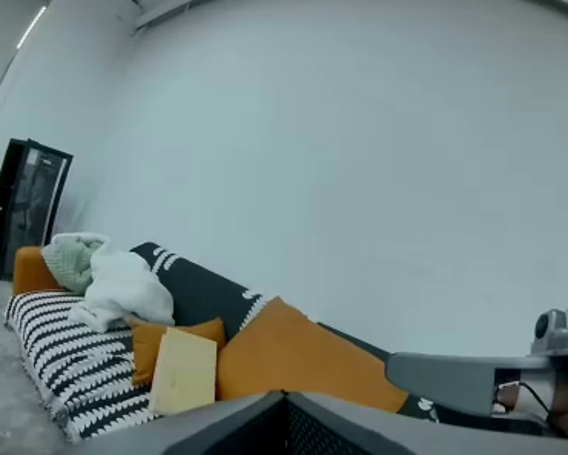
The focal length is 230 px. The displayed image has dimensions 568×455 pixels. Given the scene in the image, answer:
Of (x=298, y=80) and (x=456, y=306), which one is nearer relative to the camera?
(x=456, y=306)

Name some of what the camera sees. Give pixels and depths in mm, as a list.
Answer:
- book [184,371]: 473 mm

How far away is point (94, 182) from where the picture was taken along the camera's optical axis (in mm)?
1735

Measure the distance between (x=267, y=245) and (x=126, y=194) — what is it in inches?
46.42

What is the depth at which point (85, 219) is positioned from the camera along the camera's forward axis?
170.1 cm

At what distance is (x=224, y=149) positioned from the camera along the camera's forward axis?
3.766 feet

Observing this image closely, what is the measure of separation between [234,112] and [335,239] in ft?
2.783

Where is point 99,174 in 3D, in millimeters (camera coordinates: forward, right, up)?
(1719, -1568, 525)

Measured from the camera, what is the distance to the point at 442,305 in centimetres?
64.7

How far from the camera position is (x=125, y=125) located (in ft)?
5.510

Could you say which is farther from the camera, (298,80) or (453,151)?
(298,80)

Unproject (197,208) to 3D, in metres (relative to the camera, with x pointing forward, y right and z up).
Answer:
(1.139, -0.431, 0.105)

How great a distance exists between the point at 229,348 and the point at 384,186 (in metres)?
0.755

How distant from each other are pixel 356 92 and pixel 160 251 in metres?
1.171

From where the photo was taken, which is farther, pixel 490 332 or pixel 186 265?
pixel 186 265

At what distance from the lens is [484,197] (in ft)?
2.197

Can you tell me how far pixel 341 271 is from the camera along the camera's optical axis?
2.635ft

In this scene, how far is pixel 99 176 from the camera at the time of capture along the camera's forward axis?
5.614ft
